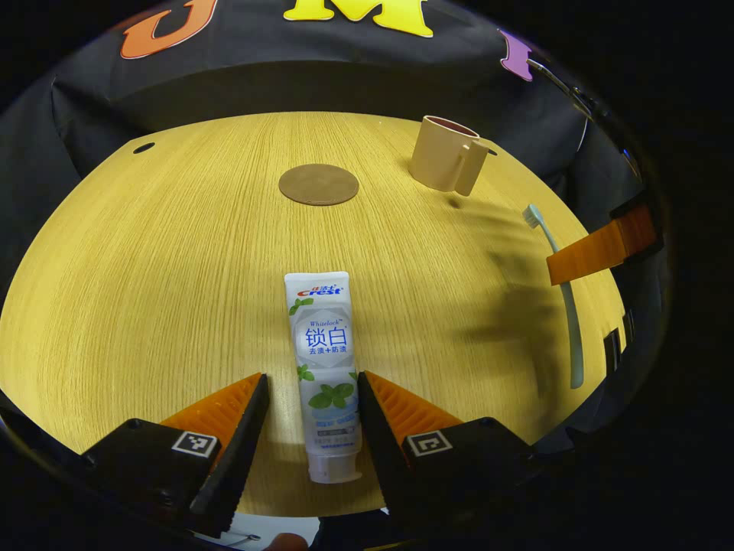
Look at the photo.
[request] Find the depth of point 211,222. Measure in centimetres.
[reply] 17.7 centimetres.
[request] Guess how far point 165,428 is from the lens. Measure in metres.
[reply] 0.048 metres.
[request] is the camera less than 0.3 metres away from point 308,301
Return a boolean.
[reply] True
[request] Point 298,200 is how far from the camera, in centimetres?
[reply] 21.0 centimetres.
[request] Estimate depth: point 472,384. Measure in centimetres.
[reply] 14.3 centimetres.
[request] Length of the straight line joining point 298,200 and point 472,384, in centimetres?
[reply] 22.5 centimetres.
